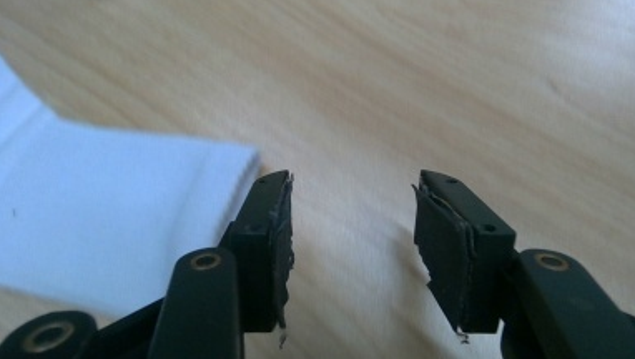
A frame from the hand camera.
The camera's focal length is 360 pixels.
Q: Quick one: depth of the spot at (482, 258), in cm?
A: Approximately 7.1 cm.
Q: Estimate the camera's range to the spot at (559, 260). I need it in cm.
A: Depth: 6.8 cm.
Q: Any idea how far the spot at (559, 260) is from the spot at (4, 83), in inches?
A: It comes to 9.4 in.
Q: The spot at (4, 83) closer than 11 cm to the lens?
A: Nope.
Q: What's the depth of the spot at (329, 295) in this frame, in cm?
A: Roughly 12.3 cm.
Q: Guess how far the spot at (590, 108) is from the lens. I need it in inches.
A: I'd say 5.5 in.
